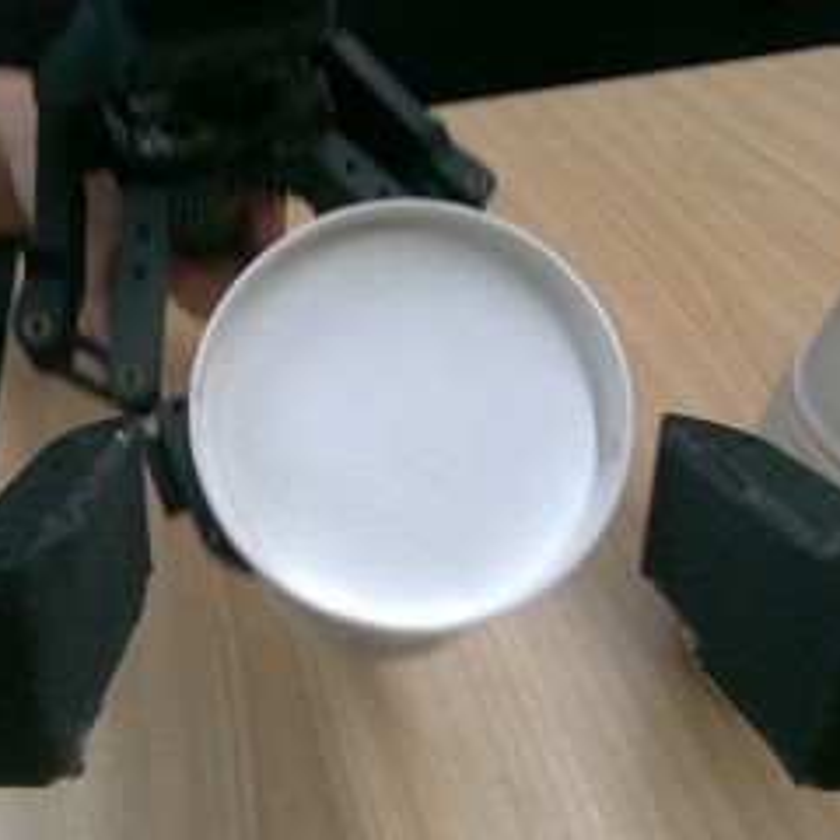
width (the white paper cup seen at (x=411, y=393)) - 57 mm
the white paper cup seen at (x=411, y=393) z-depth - 103 mm
